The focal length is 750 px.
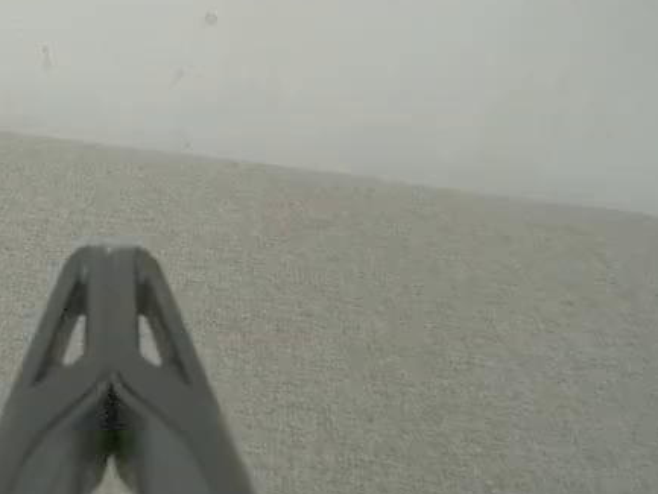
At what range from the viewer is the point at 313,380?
30.6 cm

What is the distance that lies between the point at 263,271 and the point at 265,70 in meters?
0.259

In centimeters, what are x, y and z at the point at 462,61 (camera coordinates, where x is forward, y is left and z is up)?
(58.3, -9.3, 13.6)

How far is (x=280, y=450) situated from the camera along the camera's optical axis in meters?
0.273

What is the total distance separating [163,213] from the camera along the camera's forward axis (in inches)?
15.16

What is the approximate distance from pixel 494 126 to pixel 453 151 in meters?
0.034

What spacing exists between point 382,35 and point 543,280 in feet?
0.781

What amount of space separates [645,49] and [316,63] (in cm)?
22.4

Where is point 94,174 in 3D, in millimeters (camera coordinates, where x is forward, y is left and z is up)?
(407, 131, 42)

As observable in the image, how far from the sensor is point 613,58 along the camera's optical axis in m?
0.592

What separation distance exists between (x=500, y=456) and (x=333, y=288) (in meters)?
0.102

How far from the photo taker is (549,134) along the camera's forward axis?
0.622 metres

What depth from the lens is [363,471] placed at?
0.907 feet

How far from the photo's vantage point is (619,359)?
372mm

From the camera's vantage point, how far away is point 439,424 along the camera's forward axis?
0.306 m

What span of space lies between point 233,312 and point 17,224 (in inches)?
4.62

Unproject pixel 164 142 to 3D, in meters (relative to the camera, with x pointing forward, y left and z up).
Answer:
(0.598, 0.131, 0.087)

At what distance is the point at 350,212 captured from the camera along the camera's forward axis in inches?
16.93
